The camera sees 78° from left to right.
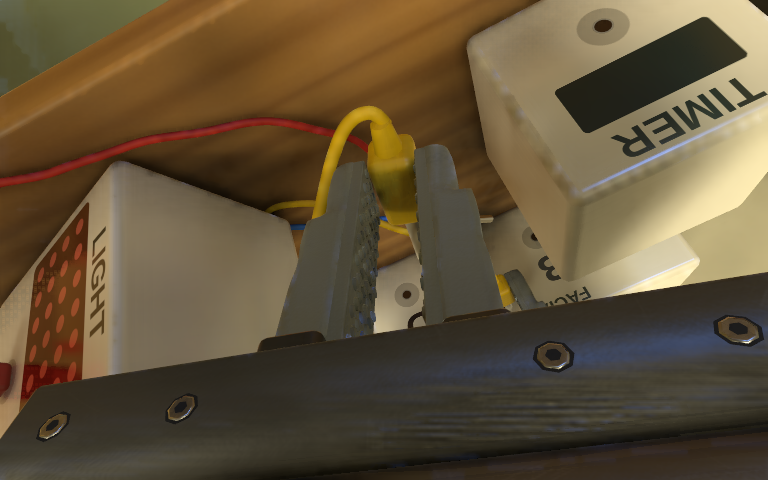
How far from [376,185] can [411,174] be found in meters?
0.012

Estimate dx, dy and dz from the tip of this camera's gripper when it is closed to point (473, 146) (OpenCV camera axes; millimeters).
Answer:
(57, -45, 173)

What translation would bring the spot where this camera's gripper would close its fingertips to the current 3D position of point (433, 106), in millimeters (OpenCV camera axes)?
(25, -59, 125)

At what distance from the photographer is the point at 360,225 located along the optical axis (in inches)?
4.83

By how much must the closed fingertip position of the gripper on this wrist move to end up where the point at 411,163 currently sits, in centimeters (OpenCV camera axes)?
(0.4, -0.4, -0.9)

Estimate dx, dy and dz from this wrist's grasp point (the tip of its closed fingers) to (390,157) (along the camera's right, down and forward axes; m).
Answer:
(-0.002, -0.006, -0.008)

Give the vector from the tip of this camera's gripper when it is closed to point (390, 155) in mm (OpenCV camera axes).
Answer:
(-2, -7, -9)

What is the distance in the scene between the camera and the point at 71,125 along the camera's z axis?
0.207 metres

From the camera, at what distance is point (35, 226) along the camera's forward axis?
24.9cm

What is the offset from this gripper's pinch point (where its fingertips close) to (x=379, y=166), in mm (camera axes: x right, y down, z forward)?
(-5, -4, -8)

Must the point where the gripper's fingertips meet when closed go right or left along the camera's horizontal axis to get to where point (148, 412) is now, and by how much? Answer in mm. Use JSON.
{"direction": "left", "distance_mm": 37}

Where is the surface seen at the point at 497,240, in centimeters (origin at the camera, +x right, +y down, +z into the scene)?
(9.8, 0.0, 41.0)

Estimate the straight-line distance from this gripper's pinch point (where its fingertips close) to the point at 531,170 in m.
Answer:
0.104

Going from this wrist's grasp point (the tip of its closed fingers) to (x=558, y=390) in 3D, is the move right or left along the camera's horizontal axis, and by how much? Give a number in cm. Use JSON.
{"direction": "right", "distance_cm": 1.6}

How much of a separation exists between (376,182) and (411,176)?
1.1 centimetres

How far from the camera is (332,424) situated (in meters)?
0.058

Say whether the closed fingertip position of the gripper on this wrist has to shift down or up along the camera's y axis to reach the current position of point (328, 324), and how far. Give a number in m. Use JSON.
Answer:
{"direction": "down", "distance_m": 0.035}

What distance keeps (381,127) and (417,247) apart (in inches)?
2.31

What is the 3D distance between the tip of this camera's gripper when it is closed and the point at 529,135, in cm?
8.8

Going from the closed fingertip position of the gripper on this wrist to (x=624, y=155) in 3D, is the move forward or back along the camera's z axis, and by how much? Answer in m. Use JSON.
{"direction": "forward", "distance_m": 0.039}
